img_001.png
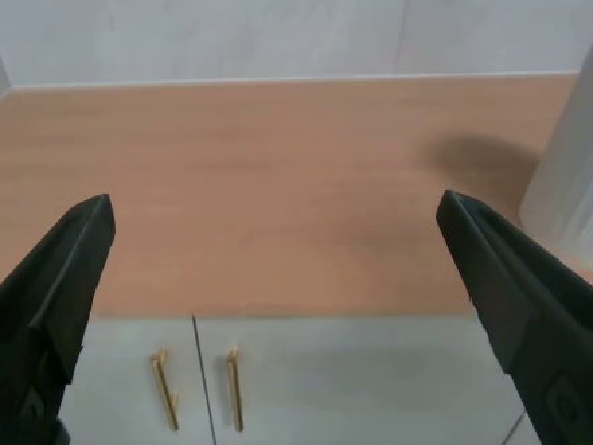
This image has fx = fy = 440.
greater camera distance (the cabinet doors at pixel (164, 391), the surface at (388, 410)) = the surface at (388, 410)
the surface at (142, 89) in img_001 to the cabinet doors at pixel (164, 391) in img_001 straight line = 0.619 metres
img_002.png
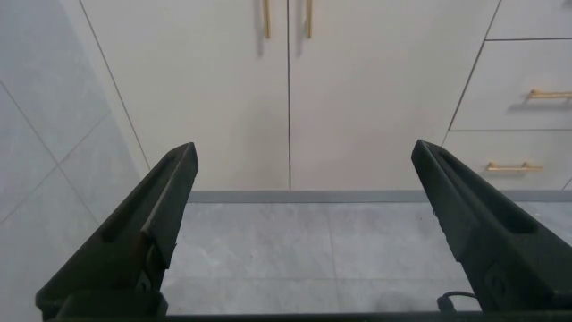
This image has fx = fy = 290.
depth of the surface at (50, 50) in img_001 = 0.807 metres
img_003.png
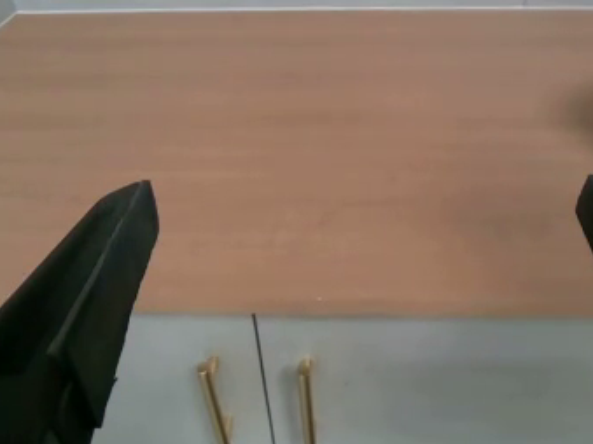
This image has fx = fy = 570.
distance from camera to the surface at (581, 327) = 0.416 metres
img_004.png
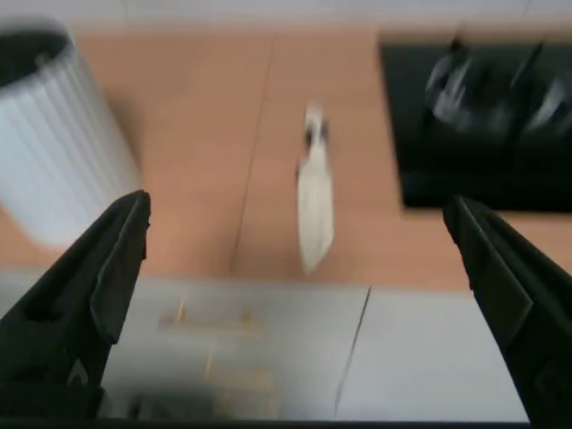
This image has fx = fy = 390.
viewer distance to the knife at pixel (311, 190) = 0.478 metres
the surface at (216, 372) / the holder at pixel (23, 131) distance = 0.605 metres
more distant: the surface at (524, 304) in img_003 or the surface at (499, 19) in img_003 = the surface at (499, 19) in img_003
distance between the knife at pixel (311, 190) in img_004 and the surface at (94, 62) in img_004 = 0.497 metres
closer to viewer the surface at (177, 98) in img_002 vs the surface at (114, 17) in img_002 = the surface at (114, 17) in img_002
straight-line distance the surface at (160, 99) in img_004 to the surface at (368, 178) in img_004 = 0.360 metres
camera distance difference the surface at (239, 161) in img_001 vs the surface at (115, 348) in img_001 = 0.191 metres
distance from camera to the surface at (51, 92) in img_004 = 0.328 metres
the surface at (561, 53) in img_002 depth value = 0.625 metres
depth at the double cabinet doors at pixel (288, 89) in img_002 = 0.678 metres
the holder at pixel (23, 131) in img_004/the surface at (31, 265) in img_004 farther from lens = the surface at (31, 265) in img_004
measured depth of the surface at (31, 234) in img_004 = 0.413 metres
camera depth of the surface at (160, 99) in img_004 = 0.621 metres
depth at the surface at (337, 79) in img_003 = 0.685 metres
